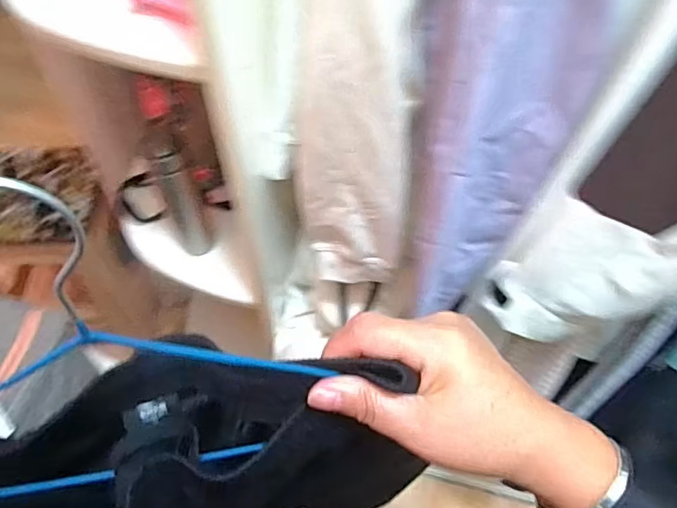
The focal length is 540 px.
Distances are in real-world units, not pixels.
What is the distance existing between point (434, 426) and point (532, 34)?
29.4 centimetres

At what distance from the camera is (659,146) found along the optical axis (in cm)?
41.7

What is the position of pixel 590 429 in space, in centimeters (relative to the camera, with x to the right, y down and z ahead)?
(12.6, 8.8, 27.1)

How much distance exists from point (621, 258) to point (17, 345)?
2.309 ft

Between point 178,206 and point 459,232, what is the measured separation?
0.477 meters

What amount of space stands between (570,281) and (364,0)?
0.328 meters

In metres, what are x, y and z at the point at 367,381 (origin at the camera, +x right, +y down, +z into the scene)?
(0.014, 0.062, 0.263)

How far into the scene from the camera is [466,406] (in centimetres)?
25.0

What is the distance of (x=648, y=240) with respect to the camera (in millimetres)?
464

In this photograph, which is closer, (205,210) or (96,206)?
(205,210)

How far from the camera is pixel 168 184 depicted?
814 mm

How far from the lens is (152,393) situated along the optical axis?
14.85 inches

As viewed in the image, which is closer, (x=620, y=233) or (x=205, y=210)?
(x=620, y=233)

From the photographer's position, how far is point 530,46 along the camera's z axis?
398mm

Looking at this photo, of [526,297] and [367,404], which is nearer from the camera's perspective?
[367,404]

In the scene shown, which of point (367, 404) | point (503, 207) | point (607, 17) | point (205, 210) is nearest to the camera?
point (367, 404)

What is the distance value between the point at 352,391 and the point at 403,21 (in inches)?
12.16

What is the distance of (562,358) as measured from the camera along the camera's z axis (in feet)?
2.279

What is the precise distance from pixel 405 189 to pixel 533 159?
0.133 metres

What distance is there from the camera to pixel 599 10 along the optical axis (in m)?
0.379

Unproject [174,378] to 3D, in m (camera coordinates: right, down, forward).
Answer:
(-0.118, 0.089, 0.386)

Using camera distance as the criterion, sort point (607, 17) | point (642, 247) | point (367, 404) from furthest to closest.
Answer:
point (642, 247)
point (607, 17)
point (367, 404)

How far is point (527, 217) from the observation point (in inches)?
20.96
